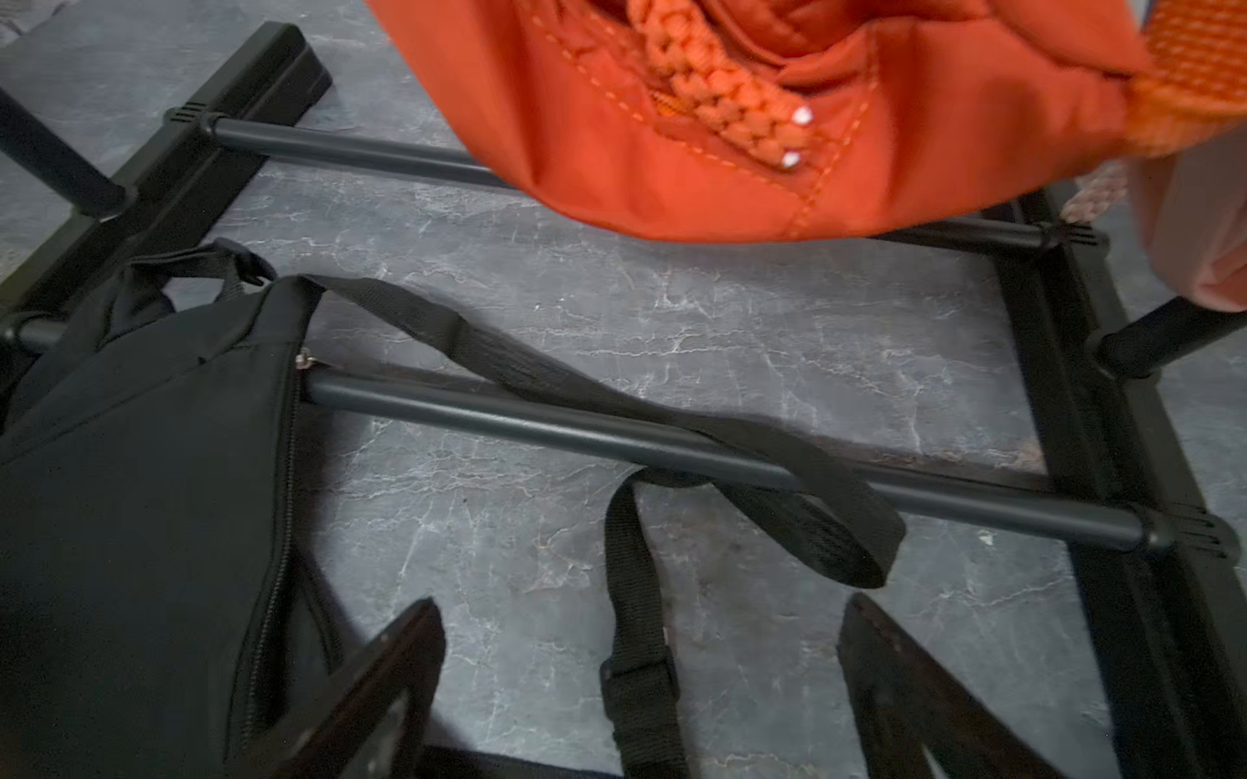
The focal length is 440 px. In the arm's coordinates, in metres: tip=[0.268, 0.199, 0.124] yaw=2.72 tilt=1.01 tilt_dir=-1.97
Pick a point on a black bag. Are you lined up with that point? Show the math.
Black bag: pixel (166, 626)
Spot straight below the gripper: (641, 643)
Gap right in the picture ~ -0.182 m
Gap up in the picture ~ 0.003 m
Picture right, in the arm's axes = (cos(yaw), sin(yaw)) = (cos(2.72), sin(2.72)) = (-0.912, 0.409)
Picture up, in the arm's axes = (-sin(yaw), cos(yaw)) = (-0.409, -0.912)
Move = gap right * picture right + gap up * picture up = -0.182 * (-0.912, 0.409) + 0.003 * (-0.409, -0.912) = (0.165, -0.077) m
New position = tip + move = (0.268, 0.199) + (0.165, -0.077) = (0.433, 0.122) m
Length of the move = sqrt(0.165**2 + (-0.077)**2) = 0.182 m
Lined up (within 0.02 m)? 0.182 >= 0.02, so no
